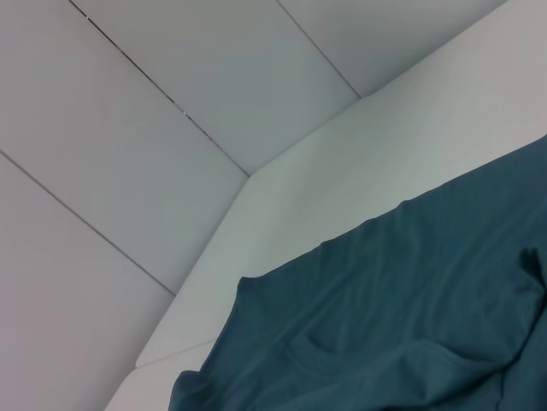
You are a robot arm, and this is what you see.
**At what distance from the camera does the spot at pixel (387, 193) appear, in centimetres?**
68.8 centimetres

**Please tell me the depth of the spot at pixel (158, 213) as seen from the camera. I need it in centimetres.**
116.5 centimetres

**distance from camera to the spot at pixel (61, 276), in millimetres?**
1004 millimetres

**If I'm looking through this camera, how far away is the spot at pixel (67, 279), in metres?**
1.010 metres

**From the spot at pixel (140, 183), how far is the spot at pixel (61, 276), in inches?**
10.5 inches

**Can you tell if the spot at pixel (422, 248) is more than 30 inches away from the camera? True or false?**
false

